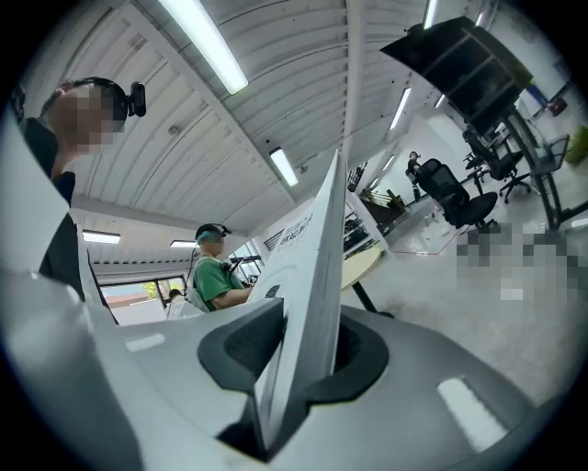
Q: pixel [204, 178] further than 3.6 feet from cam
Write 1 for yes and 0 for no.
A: 1
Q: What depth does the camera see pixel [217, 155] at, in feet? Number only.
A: 5.5
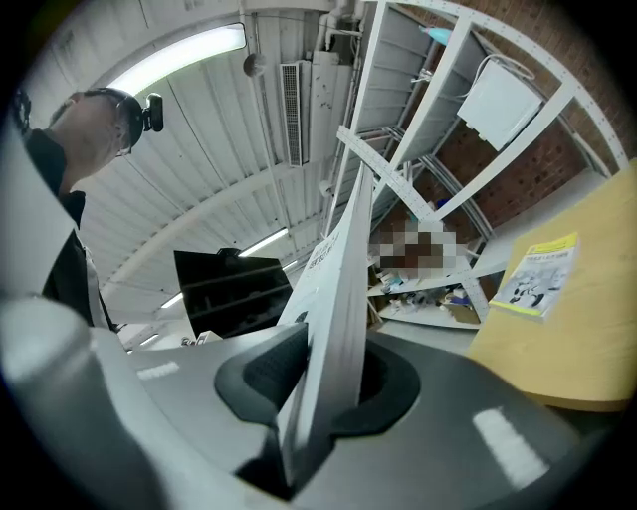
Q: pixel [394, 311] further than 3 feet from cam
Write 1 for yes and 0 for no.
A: 1
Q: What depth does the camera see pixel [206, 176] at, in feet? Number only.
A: 4.8
